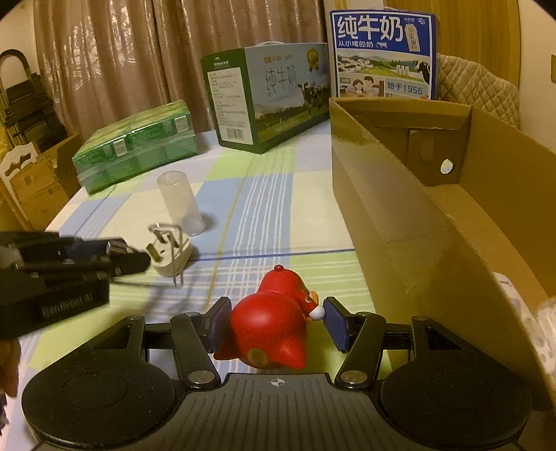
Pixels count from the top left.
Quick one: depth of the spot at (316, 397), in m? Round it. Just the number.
0.05
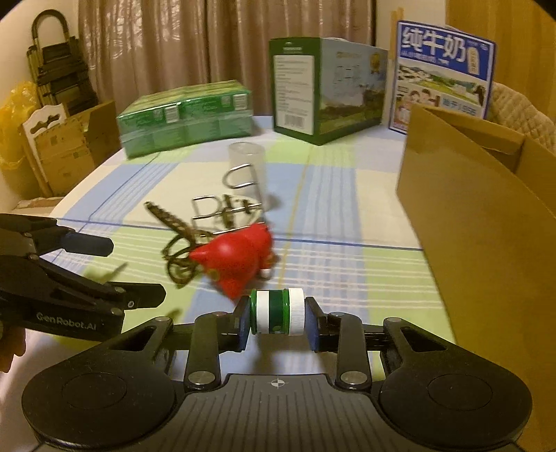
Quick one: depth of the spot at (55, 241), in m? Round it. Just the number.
0.16
